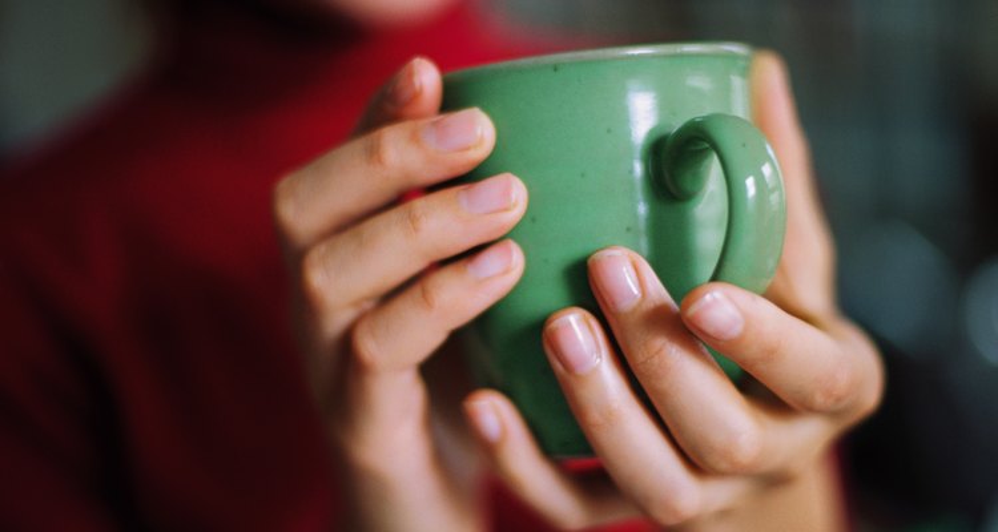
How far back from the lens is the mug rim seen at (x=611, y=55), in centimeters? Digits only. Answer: 33.5
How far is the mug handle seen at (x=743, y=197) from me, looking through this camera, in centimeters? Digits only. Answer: 32.2
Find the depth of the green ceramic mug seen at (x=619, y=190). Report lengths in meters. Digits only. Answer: 0.343
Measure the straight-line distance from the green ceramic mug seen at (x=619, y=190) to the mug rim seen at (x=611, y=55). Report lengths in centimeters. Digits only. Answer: 3.7
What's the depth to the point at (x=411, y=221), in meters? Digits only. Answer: 0.359
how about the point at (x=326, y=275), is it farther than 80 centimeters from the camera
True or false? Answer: False
